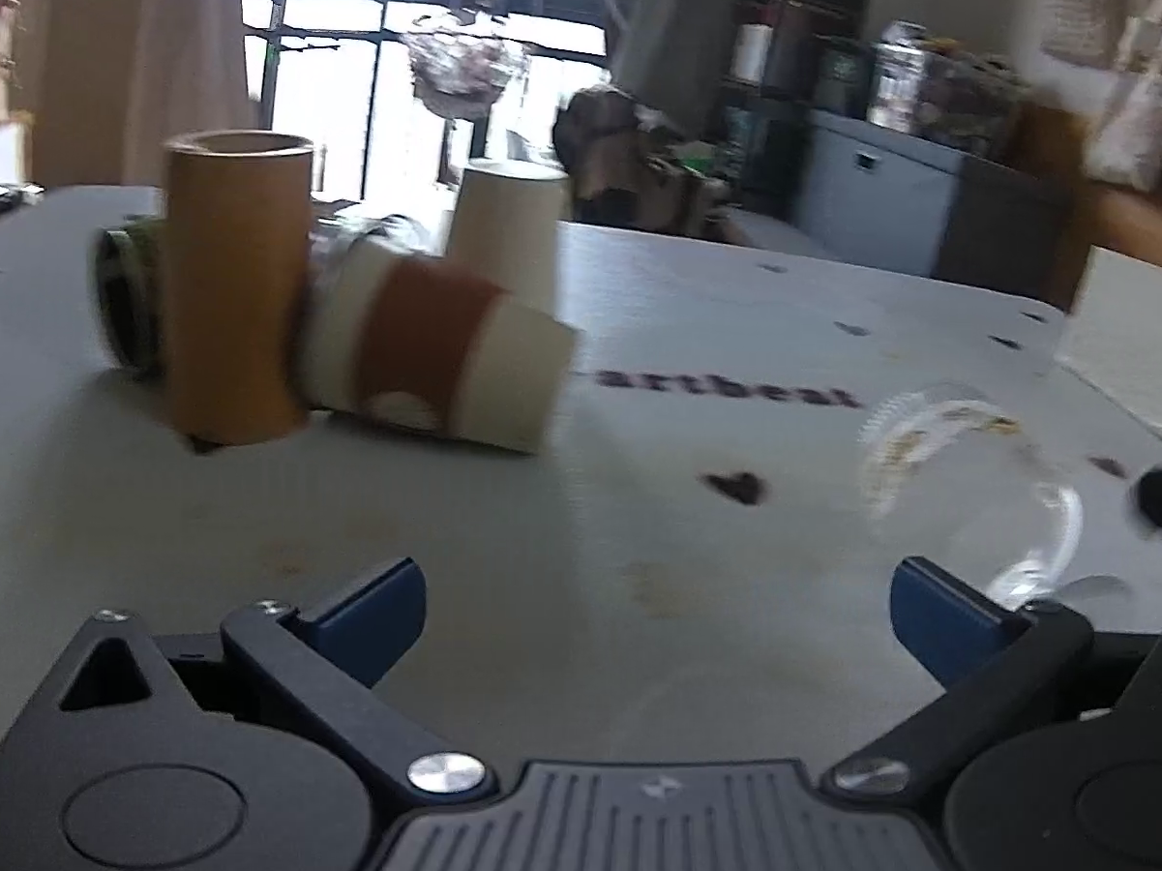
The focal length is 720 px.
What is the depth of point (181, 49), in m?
1.822
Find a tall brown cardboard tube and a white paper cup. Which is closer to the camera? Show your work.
Tall brown cardboard tube: at (236, 290), depth ≈ 23.2 cm
White paper cup: at (506, 230), depth ≈ 32.4 cm
Compare the depths: 23.2 < 32.4
Answer: tall brown cardboard tube
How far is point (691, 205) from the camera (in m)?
1.705
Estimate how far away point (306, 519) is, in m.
0.229
